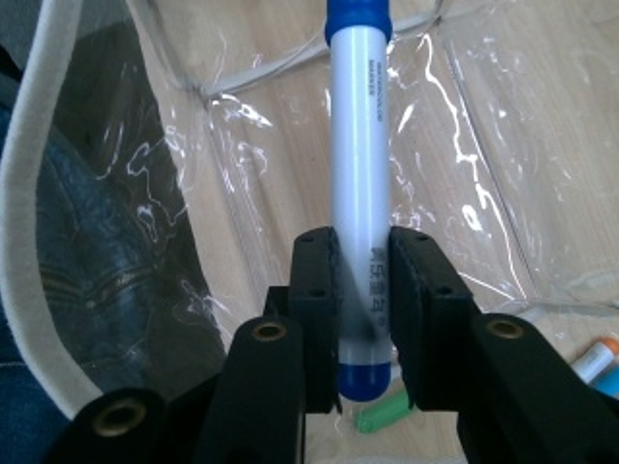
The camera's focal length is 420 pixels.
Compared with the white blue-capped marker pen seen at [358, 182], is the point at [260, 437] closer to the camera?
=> Yes
